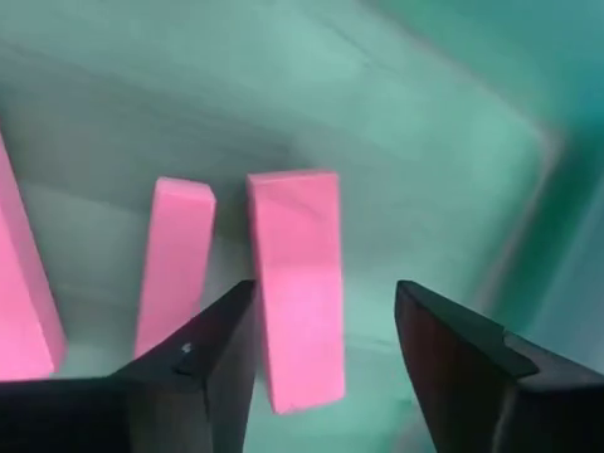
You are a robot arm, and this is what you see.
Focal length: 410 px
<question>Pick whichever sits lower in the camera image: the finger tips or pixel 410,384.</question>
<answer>Pixel 410,384 is lower in the camera image.</answer>
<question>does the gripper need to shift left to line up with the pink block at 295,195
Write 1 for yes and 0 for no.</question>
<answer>1</answer>
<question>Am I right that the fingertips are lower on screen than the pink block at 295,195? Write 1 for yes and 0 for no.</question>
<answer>1.</answer>
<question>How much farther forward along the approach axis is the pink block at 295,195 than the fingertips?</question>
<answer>Close to 1.4 cm.</answer>
